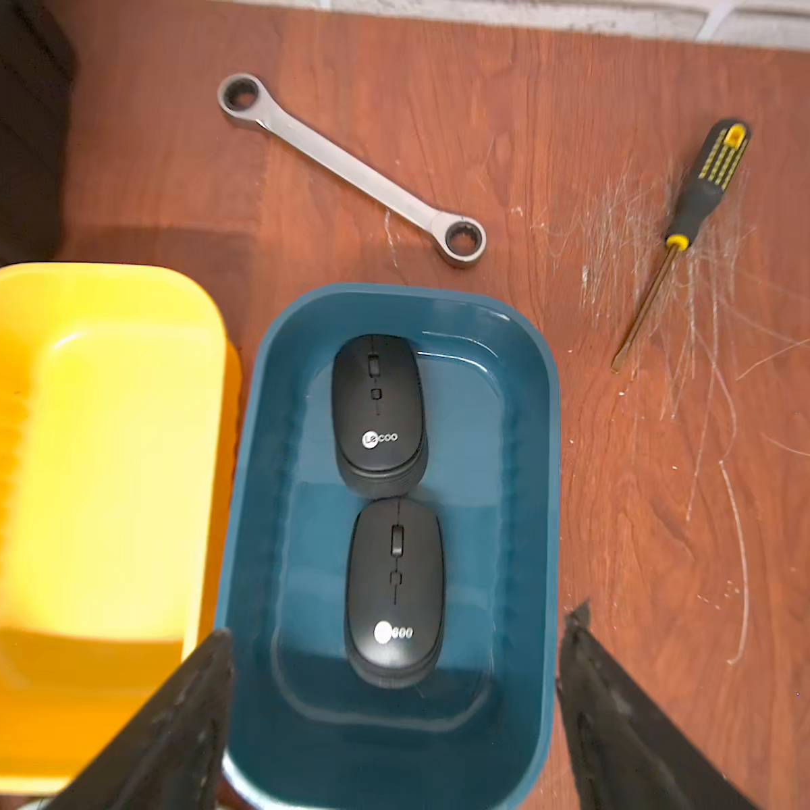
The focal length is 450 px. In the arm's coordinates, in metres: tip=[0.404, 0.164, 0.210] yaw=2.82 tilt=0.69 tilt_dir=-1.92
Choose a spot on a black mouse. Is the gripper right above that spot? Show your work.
Black mouse: at (397, 547)
Where the gripper would land: (404, 570)
Error right in the image ≈ -0.005 m
Error up in the image ≈ 0.011 m
Image right, in the arm's axes = (cos(yaw), sin(yaw)) = (cos(2.82), sin(2.82)) = (-0.949, 0.316)
Image up, in the arm's axes = (-sin(yaw), cos(yaw)) = (-0.316, -0.949)
Move = error right * image right + error up * image up = -0.005 * (-0.949, 0.316) + 0.011 * (-0.316, -0.949) = (0.001, -0.012) m
New position = tip + move = (0.404, 0.164) + (0.001, -0.012) = (0.405, 0.152) m
Distance to move = sqrt(0.001^2 + (-0.012)^2) = 0.012 m
Lined up (within 0.02 m)? 0.012 < 0.02, so yes
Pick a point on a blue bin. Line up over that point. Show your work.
Blue bin: at (334, 740)
Where the gripper would land: (404, 570)
Error right in the image ≈ -0.039 m
Error up in the image ≈ -0.091 m
Image right, in the arm's axes = (cos(yaw), sin(yaw)) = (cos(2.82), sin(2.82)) = (-0.949, 0.316)
Image up, in the arm's axes = (-sin(yaw), cos(yaw)) = (-0.316, -0.949)
Move = error right * image right + error up * image up = -0.039 * (-0.949, 0.316) + (-0.091) * (-0.316, -0.949) = (0.066, 0.074) m
New position = tip + move = (0.404, 0.164) + (0.066, 0.074) = (0.470, 0.238) m
Distance to move = sqrt(0.066^2 + 0.074^2) = 0.099 m
Lined up before the move (within 0.02 m)? 0.099 >= 0.02, so no
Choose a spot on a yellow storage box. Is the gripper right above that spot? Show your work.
Yellow storage box: at (41, 603)
Where the gripper would land: (404, 570)
Error right in the image ≈ -0.223 m
Error up in the image ≈ -0.024 m
Image right, in the arm's axes = (cos(yaw), sin(yaw)) = (cos(2.82), sin(2.82)) = (-0.949, 0.316)
Image up, in the arm's axes = (-sin(yaw), cos(yaw)) = (-0.316, -0.949)
Move = error right * image right + error up * image up = -0.223 * (-0.949, 0.316) + (-0.024) * (-0.316, -0.949) = (0.219, -0.048) m
New position = tip + move = (0.404, 0.164) + (0.219, -0.048) = (0.623, 0.116) m
Distance to move = sqrt(0.219^2 + (-0.048)^2) = 0.224 m
Lined up (within 0.02 m)? 0.224 >= 0.02, so no
